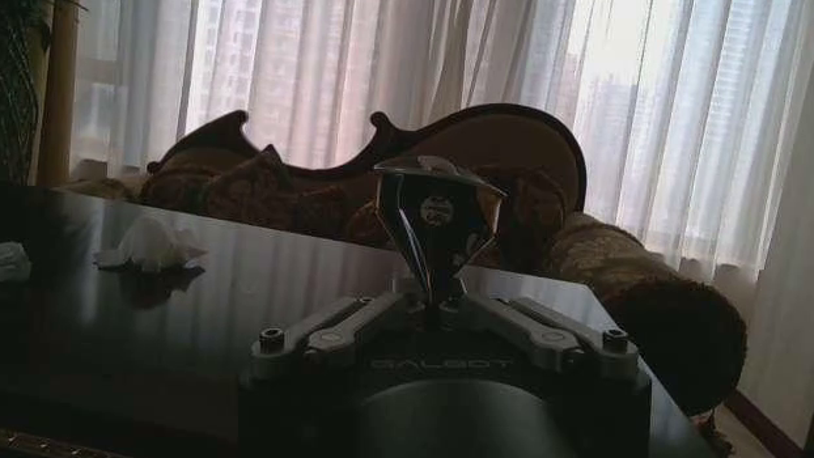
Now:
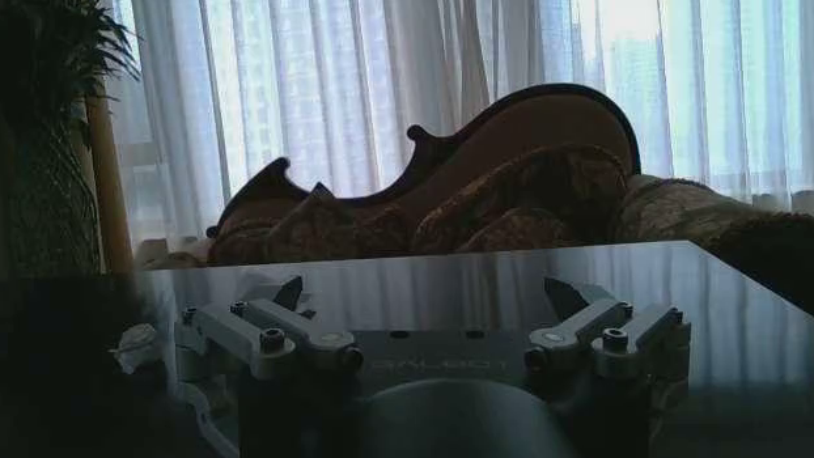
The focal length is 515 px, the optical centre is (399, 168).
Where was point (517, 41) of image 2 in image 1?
[502, 55]
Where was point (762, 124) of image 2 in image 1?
[707, 193]
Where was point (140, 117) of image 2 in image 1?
[110, 33]
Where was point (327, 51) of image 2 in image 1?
[315, 17]
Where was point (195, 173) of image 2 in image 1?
[153, 104]
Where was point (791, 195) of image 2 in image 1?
[715, 266]
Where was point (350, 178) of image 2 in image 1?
[308, 147]
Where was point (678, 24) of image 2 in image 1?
[656, 79]
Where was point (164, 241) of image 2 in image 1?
[104, 164]
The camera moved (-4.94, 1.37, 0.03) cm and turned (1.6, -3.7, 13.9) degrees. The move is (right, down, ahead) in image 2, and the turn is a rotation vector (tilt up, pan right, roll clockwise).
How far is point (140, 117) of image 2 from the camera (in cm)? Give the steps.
Match in image 1: (110, 33)
Lens distortion: small
Without the rotation = (110, 33) rotated by (-1.6, 3.7, -13.9) degrees = (132, 119)
Shift in x = 132 − 140 = -8 px, too small to triangulate
Depth ≈ 271.5 cm
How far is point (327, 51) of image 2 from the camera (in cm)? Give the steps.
Match in image 1: (315, 17)
Lens distortion: small
Without the rotation = (315, 17) rotated by (-1.6, 3.7, -13.9) degrees = (318, 54)
Shift in x = 318 − 327 = -9 px, too small to triangulate
Depth ≈ 255.5 cm
